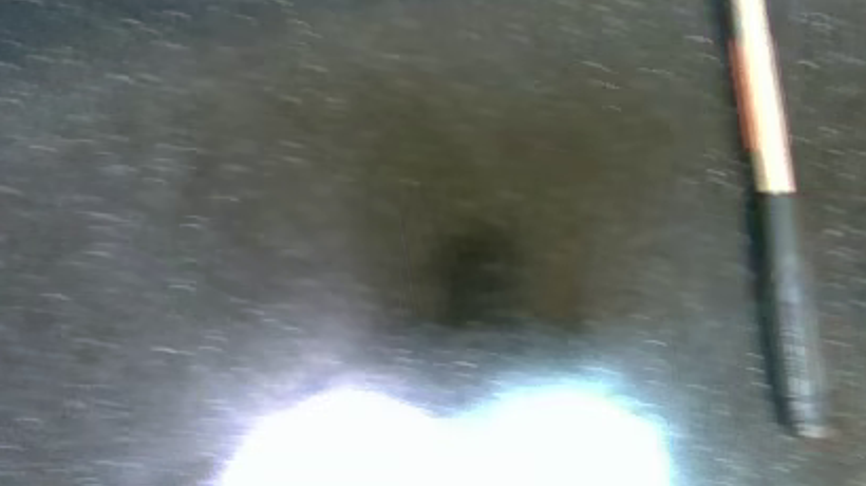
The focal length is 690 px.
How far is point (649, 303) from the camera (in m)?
0.222
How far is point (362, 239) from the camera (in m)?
0.216
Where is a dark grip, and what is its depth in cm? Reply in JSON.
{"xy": [784, 277], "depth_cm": 22.4}
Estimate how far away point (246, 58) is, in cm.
21.3
